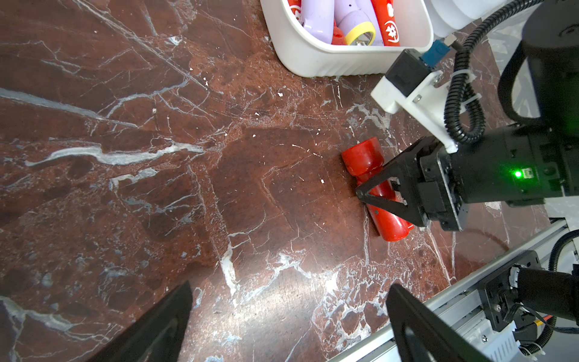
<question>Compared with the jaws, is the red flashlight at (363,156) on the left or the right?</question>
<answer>Right</answer>
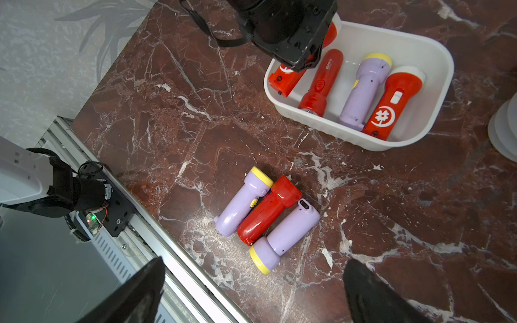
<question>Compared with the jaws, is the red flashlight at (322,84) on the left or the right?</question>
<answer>Right</answer>
